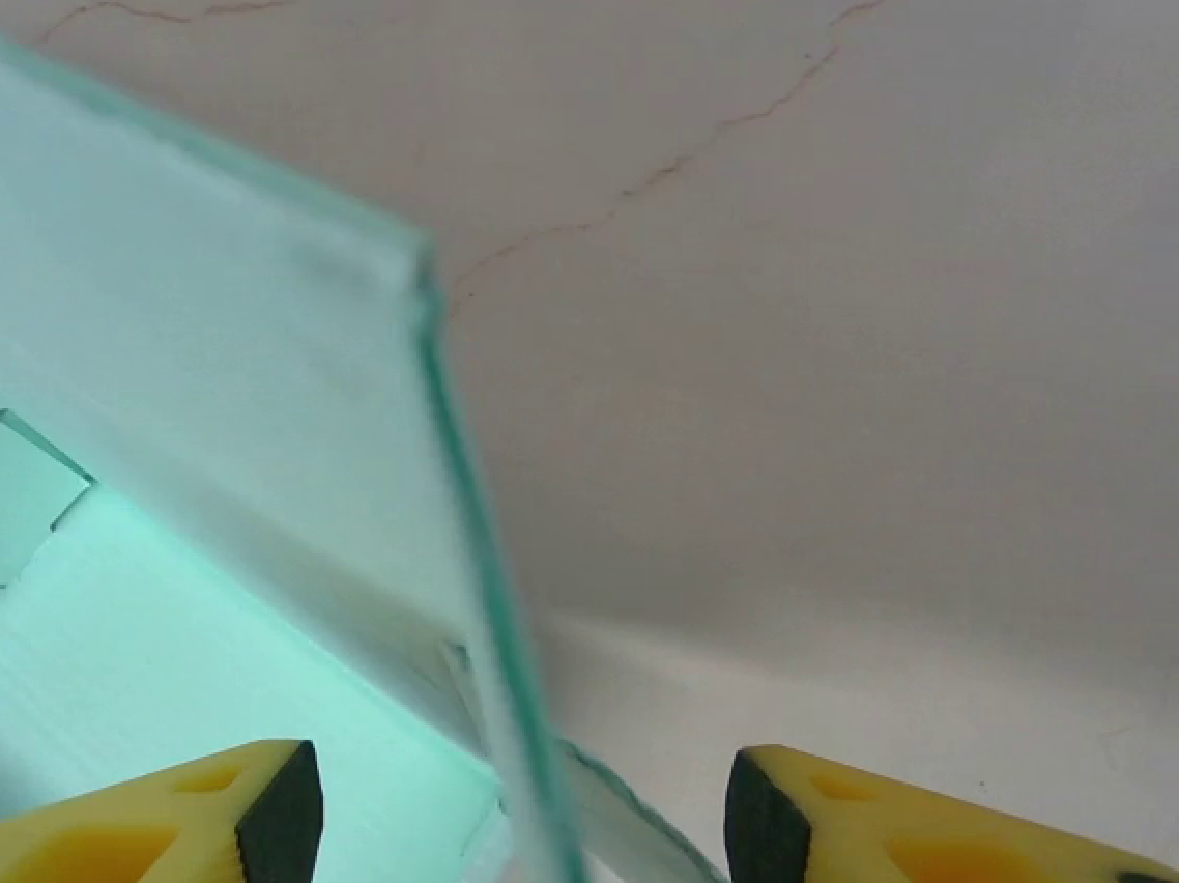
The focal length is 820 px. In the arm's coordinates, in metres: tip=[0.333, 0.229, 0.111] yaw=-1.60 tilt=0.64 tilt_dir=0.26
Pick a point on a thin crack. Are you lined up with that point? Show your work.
Thin crack: pixel (678, 164)
Where the gripper would land if it went straight down: (606, 696)
Offset right in the picture ~ 0.018 m
Offset up in the picture ~ 0.128 m
Picture right, in the arm's axes = (cos(yaw), sin(yaw)) = (cos(-1.60), sin(-1.60)) = (-0.029, -1.000)
Picture up, in the arm's axes = (-sin(yaw), cos(yaw)) = (1.000, -0.029)
Move = offset right * picture right + offset up * picture up = 0.018 * (-0.029, -1.000) + 0.128 * (1.000, -0.029) = (0.127, -0.022) m
New position = tip + move = (0.333, 0.229) + (0.127, -0.022) = (0.460, 0.207) m
Distance to move = sqrt(0.127**2 + (-0.022)**2) = 0.129 m
Lined up (within 0.02 m)? 0.129 >= 0.02, so no
